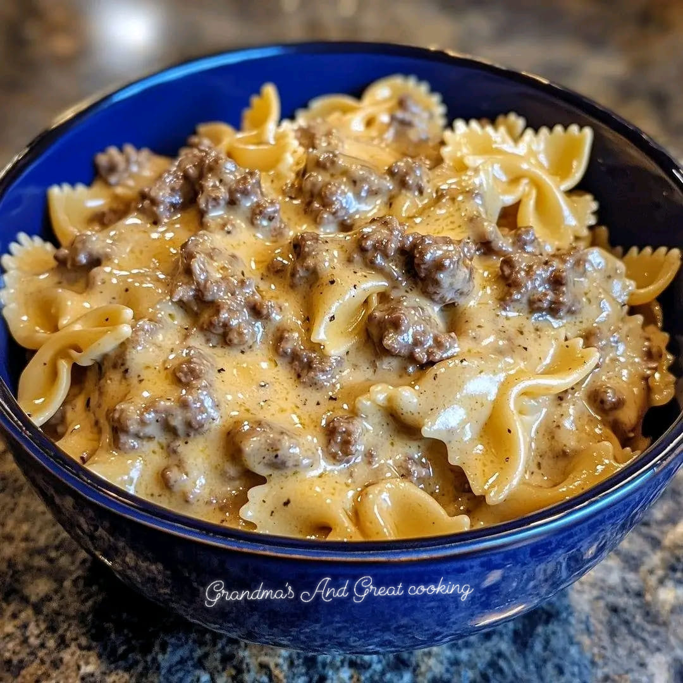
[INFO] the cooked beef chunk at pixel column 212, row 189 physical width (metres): 0.018
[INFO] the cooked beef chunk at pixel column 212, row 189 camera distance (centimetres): 29.8
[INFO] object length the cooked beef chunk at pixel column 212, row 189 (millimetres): 30
